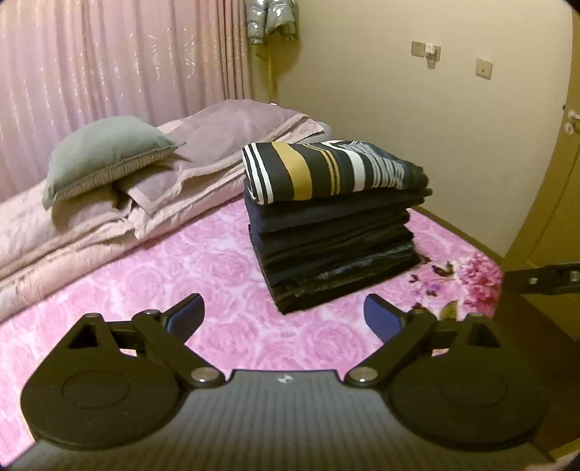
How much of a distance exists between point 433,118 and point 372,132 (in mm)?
460

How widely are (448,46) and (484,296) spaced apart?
1.333m

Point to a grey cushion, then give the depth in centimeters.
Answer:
(105, 152), 54.4 centimeters

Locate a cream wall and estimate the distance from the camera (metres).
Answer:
(417, 120), 1.400 metres

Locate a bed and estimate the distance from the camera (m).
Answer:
[152, 290], 0.561 m

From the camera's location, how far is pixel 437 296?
21.47 inches

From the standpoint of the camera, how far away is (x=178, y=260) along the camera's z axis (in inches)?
25.18

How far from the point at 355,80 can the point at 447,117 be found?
2.200 ft

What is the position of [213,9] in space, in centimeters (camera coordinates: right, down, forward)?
(-51.5, -152.4, 129.2)

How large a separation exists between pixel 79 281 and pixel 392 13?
1.945 m

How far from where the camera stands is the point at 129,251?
0.659 metres

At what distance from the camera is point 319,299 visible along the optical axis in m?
0.540

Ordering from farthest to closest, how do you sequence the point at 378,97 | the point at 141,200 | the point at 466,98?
the point at 378,97, the point at 466,98, the point at 141,200

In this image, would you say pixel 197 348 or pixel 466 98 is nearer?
pixel 197 348

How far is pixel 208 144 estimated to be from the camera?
814mm

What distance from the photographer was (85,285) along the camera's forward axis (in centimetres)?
55.2

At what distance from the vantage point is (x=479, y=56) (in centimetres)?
91.2

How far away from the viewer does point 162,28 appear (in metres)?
1.180

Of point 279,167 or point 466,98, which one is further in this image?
point 466,98

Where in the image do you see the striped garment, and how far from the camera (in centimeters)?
[326, 167], 42.9 centimeters

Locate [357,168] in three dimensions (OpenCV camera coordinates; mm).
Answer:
(115, -113, 438)
